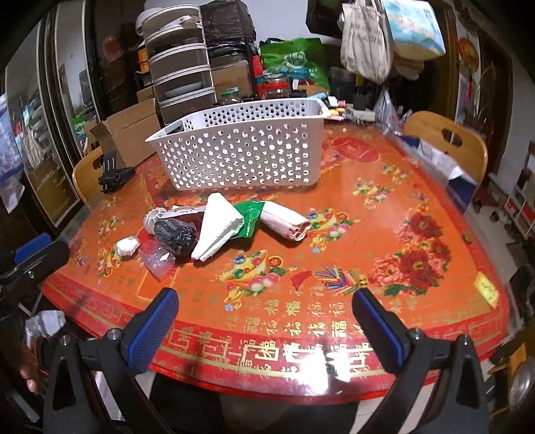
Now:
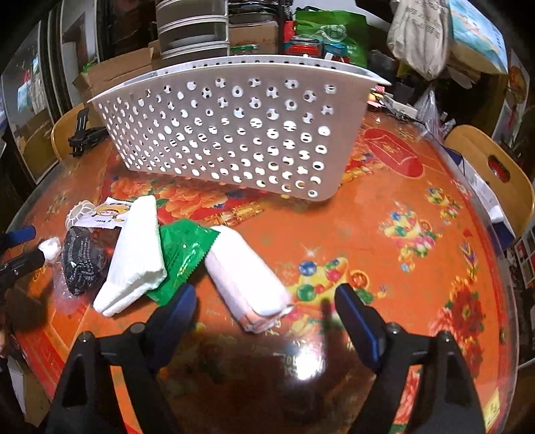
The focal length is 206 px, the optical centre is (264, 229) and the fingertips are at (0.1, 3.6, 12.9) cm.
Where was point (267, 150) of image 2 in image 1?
[276, 162]
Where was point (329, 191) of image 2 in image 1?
[315, 177]
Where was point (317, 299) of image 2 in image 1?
[322, 227]
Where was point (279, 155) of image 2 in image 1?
[284, 162]
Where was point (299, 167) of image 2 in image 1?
[296, 166]
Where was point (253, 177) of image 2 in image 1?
[272, 177]
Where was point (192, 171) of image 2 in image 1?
[232, 182]
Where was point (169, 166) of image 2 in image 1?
[216, 181]
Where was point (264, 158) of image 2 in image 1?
[275, 166]
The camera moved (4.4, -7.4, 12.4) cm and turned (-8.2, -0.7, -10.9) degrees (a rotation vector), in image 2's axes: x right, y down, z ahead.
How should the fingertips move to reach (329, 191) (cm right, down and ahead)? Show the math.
Match in image 1: (315, 177)
Lens distortion: small
Corrected for the turn = (315, 177) rotated by (8.2, 0.7, 10.9) degrees = (332, 156)
Parallax in y = 156 - 191 = -35 px
Pixels from centre = 156 - 229 = -73 px
Depth = (focal length × move down - pixels from centre × move ahead) / parallax = (206 × (-7.4) - (-73) × 12.4) / (-35) = (-1524.4 - (-905.2)) / (-35) = -619.2 / (-35) = 17.7 cm
Right of the camera ≈ 5.8 cm
Down from the camera ≈ -3.5 cm
Offset = (right, down, depth) - fingertips = (5.8, -3.5, 17.7) - (0.1, 3.6, 12.9) = (5.7, -7.1, 4.8) cm
If I closed now, would that point be between the fingertips? no
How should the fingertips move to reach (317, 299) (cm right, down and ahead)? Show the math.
Match in image 1: (322, 227)
Lens distortion: small
Corrected for the turn = (322, 227) rotated by (8.2, 0.7, 10.9) degrees = (327, 209)
Parallax in y = 209 - 299 = -90 px
Pixels from centre = 209 - 229 = -20 px
Depth = (focal length × move down - pixels from centre × move ahead) / parallax = (206 × (-7.4) - (-20) × 12.4) / (-90) = (-1524.4 - (-248)) / (-90) = -1276.4 / (-90) = 14.2 cm
Right of the camera ≈ 3.9 cm
Down from the camera ≈ 5.2 cm
Offset = (right, down, depth) - fingertips = (3.9, 5.2, 14.2) - (0.1, 3.6, 12.9) = (3.8, 1.6, 1.3) cm
If I closed now, would that point be between the fingertips? maybe
